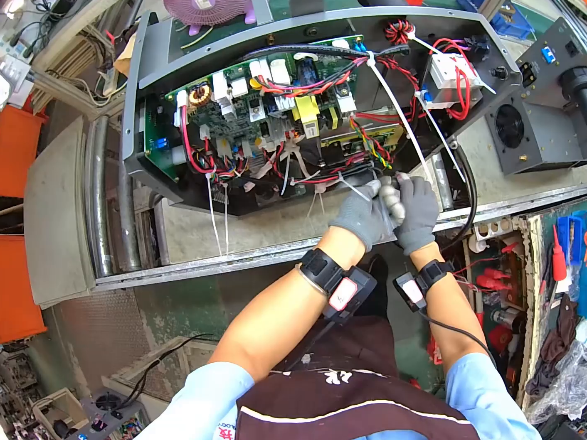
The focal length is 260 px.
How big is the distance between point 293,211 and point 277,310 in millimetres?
316

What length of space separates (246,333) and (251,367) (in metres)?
0.041

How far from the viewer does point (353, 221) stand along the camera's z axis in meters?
0.327

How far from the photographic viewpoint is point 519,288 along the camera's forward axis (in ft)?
2.309

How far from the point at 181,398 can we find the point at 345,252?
0.258m

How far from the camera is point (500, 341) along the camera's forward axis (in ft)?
2.482

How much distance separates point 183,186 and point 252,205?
21.9 centimetres

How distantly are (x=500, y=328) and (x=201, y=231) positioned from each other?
1.257 metres

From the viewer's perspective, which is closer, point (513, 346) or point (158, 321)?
point (513, 346)

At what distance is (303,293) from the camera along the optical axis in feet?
0.965

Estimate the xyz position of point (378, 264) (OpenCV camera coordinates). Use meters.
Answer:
(0.430, 0.227, 1.234)

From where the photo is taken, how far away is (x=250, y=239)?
1.923 feet

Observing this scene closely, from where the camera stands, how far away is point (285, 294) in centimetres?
29.5

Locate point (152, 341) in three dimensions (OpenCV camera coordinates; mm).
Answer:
(-1001, 818, 1434)

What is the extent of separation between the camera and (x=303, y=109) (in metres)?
0.231

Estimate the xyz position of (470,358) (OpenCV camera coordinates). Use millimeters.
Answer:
(240, 191, 251)

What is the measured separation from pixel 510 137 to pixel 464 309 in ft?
1.505

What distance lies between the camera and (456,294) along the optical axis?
34.1 centimetres

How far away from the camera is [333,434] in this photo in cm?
14.2
